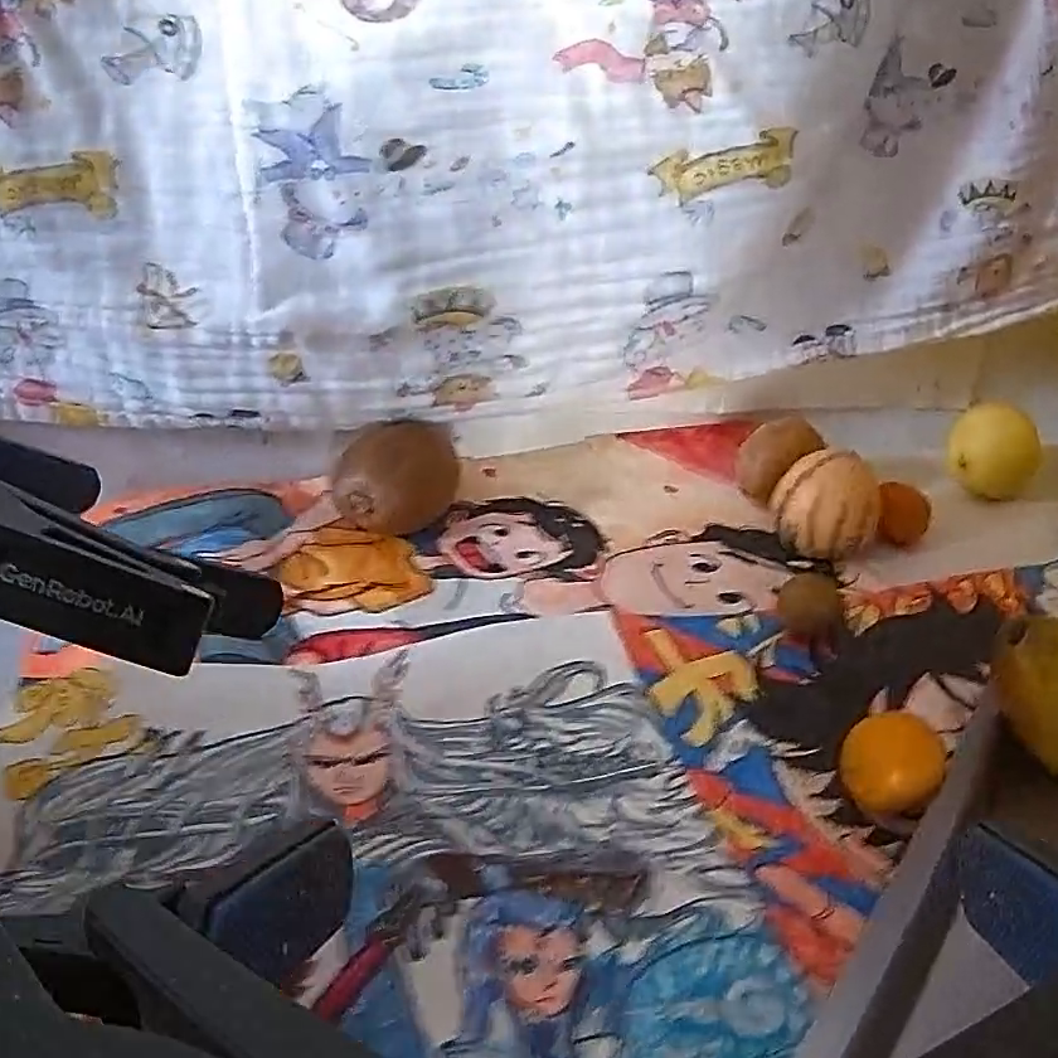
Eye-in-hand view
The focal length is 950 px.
What's smaller in real life, the small orange fruit at column 893, row 756 or the yellow lemon-like fruit at column 991, row 443?
The small orange fruit
In the wrist camera's frame, what's the left/right, up/down and forward/back translation from the small orange fruit at column 893, row 756 to the yellow lemon-like fruit at column 991, row 443?
Right by 110mm, up by 136mm and forward by 203mm
